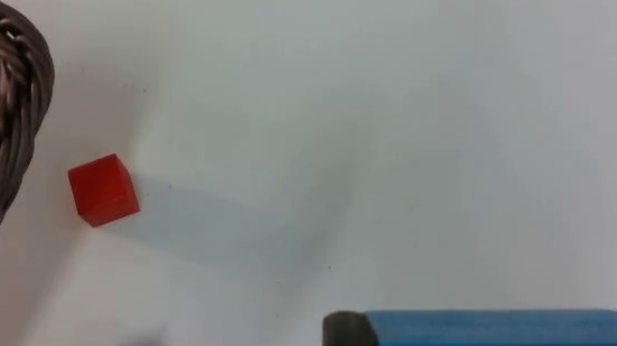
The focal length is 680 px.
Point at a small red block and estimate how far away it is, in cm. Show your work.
Pixel: (103, 189)
Endpoints: (93, 161), (112, 220)
Span in pixels = √((112 - 93)² + (220 - 161)²) = 62 px
Actual span ≈ 3.6 cm
Distance from the camera = focal length · actual span / span in pixels = 680 · 3.6 / 62 = 39.5 cm
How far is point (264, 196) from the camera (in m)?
0.403
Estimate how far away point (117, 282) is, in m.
0.391
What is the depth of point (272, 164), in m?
0.411
